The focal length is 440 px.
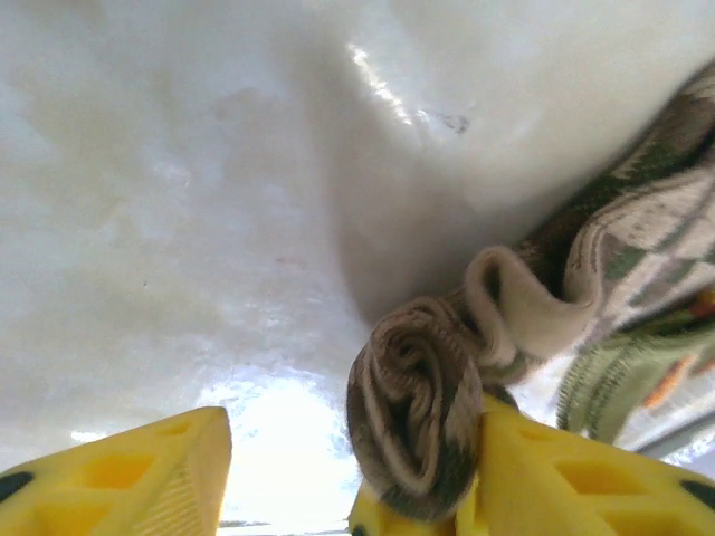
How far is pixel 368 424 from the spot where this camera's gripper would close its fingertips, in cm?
1.1

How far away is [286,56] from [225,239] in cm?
3.6

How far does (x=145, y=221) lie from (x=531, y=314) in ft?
0.273

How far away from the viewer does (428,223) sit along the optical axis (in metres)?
0.103

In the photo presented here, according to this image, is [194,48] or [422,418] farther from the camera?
[422,418]

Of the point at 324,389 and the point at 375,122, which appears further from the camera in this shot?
the point at 324,389

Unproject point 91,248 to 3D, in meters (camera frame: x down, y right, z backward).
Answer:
(-0.004, -0.047, -0.078)

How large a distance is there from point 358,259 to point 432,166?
27 millimetres

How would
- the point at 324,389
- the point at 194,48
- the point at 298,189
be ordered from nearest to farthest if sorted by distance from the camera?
1. the point at 194,48
2. the point at 298,189
3. the point at 324,389

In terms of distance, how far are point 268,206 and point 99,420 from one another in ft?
0.247

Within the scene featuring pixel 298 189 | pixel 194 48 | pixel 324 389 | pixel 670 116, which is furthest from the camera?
pixel 324 389

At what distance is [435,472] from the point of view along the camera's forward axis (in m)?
0.091

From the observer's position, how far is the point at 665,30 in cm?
8.8

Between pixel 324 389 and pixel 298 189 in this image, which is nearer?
pixel 298 189

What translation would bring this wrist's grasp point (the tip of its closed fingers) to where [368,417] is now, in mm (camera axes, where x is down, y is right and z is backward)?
(0, 3, -10)

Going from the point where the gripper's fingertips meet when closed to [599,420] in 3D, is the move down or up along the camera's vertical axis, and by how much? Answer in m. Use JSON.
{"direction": "down", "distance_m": 0.037}

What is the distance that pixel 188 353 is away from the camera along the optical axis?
0.347 ft

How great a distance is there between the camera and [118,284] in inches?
3.37

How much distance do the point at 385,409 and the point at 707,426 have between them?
44.3 cm

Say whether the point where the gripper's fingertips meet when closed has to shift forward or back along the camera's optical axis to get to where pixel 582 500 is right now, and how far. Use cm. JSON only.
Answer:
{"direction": "back", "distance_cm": 3.5}

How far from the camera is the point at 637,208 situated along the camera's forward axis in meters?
0.110

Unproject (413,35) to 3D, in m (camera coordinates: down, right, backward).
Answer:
(-0.039, 0.010, -0.072)

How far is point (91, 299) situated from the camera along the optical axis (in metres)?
0.086

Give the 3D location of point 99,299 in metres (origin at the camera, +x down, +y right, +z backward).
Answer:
(0.006, -0.050, -0.087)

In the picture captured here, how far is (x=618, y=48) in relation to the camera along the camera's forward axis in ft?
0.287

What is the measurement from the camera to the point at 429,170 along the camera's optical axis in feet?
0.303

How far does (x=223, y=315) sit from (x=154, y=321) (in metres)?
0.015
